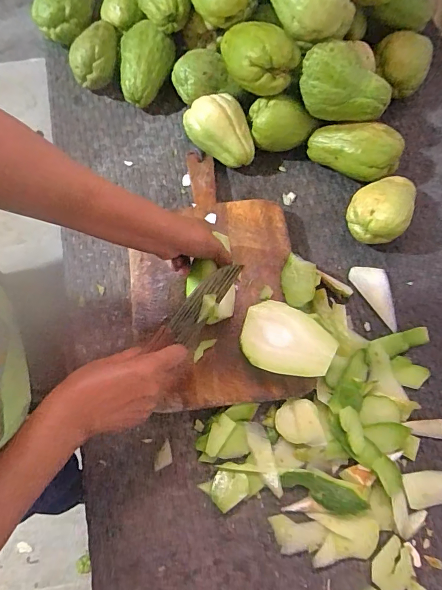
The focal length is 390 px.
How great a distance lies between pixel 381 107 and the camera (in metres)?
0.574

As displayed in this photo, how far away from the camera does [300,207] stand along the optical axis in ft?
2.068

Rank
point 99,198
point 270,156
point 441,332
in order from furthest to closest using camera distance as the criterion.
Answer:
point 270,156 → point 441,332 → point 99,198

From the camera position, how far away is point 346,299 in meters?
0.574

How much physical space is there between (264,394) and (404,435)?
178mm

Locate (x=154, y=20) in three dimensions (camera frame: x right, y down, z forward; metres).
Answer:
(-0.105, -0.432, 0.614)

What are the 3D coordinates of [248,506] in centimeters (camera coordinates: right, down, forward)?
(3.3, 26.1, 48.1)

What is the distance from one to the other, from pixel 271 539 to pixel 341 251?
405 mm

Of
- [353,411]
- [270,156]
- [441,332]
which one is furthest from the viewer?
[270,156]

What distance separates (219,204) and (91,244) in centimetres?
20.5

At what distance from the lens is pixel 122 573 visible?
1.488 feet

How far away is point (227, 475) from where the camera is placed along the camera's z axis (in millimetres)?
483

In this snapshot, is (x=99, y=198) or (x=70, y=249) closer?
(x=99, y=198)

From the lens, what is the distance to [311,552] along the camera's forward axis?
0.456 meters

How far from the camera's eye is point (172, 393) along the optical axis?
19.69 inches

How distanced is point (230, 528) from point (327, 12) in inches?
26.09

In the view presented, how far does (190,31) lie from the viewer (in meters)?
0.637

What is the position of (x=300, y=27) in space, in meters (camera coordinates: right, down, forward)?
(0.108, -0.363, 0.536)

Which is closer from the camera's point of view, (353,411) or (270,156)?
(353,411)

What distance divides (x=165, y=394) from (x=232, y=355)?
100 millimetres

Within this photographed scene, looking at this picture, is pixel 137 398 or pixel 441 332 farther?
pixel 441 332

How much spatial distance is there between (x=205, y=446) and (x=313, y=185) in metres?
0.435

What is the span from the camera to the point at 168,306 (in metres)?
0.538
